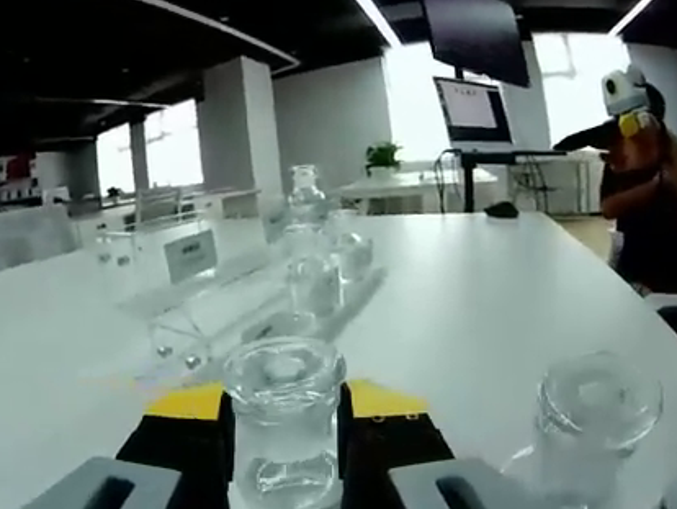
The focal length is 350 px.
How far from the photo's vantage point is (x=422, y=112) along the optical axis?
4.603 m

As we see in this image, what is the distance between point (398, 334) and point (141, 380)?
22.3 cm

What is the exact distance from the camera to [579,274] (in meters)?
0.377

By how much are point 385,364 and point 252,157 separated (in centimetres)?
436.8

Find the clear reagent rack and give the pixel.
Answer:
(241, 298)

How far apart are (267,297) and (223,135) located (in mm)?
4603

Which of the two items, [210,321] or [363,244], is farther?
[363,244]

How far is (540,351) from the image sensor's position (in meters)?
0.238

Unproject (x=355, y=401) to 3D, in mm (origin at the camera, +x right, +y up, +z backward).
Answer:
(6, -42, -92)

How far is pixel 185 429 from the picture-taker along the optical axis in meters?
0.072

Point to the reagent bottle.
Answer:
(286, 445)

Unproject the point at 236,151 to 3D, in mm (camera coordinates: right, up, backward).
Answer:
(-1337, 1358, -4298)

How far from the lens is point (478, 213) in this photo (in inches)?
35.11

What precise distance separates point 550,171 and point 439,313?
5080mm

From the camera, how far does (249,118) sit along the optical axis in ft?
13.735

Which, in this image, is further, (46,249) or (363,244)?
(46,249)

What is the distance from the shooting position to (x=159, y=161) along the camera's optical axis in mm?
5000

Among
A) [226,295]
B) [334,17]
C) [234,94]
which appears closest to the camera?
[226,295]

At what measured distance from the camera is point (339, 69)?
4.857 meters
